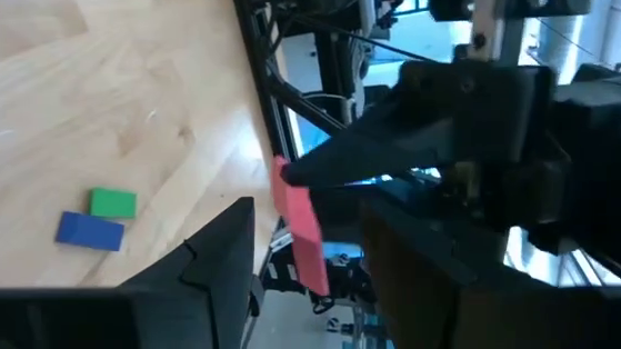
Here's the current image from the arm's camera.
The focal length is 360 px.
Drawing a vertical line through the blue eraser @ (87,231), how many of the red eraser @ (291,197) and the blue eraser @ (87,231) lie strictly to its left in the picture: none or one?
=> none
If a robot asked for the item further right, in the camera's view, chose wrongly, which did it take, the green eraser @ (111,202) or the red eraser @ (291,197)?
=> the green eraser
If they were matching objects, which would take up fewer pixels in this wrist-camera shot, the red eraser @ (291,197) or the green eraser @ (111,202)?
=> the green eraser
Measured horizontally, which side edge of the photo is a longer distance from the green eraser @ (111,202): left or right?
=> right
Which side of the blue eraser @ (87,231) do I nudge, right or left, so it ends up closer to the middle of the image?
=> left
